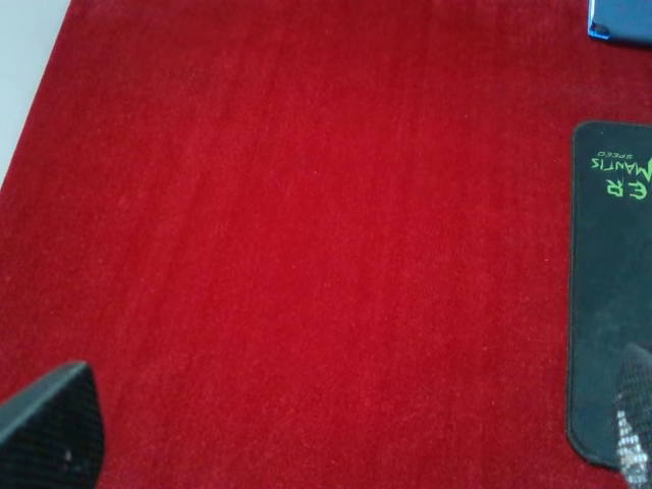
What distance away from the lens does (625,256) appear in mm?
390

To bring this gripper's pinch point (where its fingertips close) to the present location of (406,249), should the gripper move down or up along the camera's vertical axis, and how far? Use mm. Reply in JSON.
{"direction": "up", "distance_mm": 30}

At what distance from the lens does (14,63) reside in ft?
1.53

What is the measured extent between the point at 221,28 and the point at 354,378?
1.051 feet

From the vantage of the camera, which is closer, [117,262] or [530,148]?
[117,262]

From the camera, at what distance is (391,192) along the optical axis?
424 mm

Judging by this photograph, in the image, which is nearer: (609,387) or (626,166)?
(609,387)

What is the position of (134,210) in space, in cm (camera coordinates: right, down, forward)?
(-13.3, -2.6, 42.1)

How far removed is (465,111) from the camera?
461mm

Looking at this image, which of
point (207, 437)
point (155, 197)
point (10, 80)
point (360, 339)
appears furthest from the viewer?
point (10, 80)

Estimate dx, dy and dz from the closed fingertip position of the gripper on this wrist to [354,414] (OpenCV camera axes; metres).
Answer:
(0.009, 0.062, 0.221)

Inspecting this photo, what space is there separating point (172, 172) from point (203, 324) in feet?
0.40

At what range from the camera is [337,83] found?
18.87 inches

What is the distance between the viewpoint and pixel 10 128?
1.480 ft

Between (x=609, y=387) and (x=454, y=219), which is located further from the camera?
(x=454, y=219)

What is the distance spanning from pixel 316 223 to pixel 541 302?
15.0 centimetres

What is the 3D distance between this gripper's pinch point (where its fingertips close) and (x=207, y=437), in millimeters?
240

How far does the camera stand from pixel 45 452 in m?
0.09

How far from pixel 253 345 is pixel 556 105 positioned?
28.5 cm

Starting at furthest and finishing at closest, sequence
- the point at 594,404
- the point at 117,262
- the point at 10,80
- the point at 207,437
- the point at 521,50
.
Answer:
the point at 521,50
the point at 10,80
the point at 117,262
the point at 207,437
the point at 594,404

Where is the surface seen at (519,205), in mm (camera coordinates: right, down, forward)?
(125, -29, 416)

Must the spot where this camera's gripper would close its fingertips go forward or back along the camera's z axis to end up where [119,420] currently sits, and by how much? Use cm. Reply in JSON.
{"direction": "back", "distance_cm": 2.2}

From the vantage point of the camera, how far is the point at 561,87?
472 millimetres

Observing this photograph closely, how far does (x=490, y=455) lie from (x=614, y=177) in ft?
0.69

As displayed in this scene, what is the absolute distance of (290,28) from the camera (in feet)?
1.69

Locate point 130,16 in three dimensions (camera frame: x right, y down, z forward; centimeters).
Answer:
(-16.9, -19.5, 52.5)

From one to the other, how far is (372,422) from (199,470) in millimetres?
96
